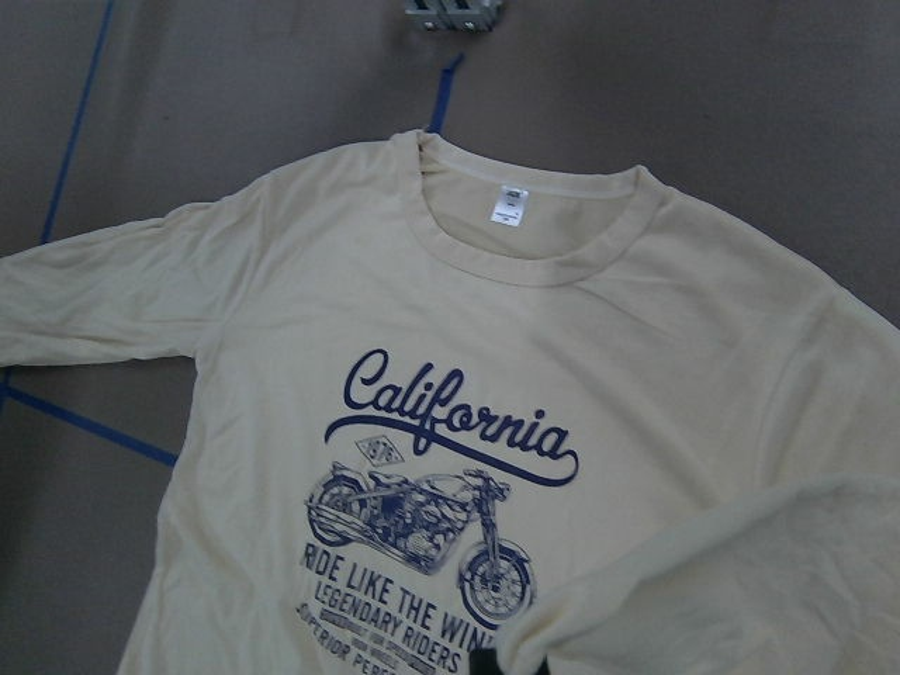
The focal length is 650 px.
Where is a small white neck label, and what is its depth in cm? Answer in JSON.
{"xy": [511, 203], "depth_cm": 44.6}
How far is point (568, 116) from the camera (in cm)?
43.9
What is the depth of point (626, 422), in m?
0.391
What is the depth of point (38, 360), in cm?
60.5
